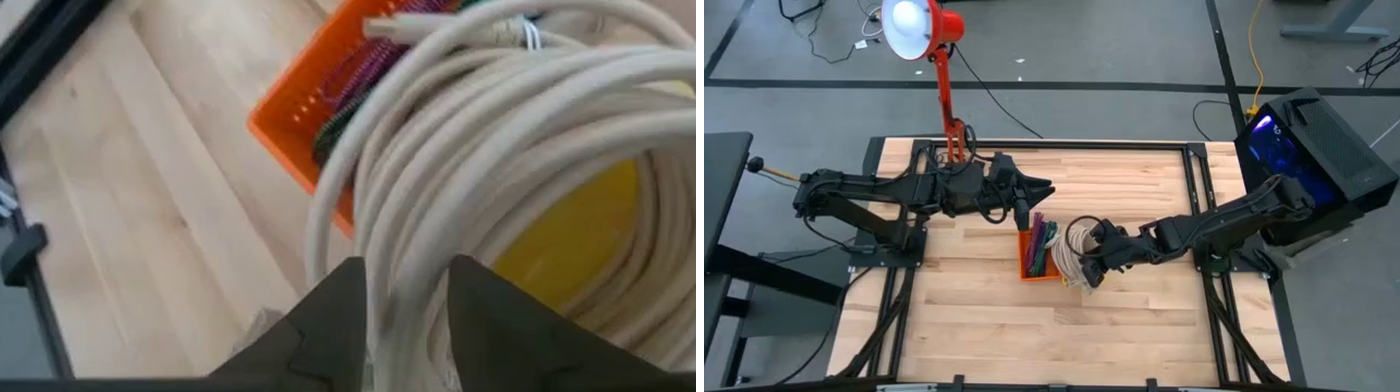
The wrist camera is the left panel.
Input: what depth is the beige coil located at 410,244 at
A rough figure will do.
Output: 11 centimeters
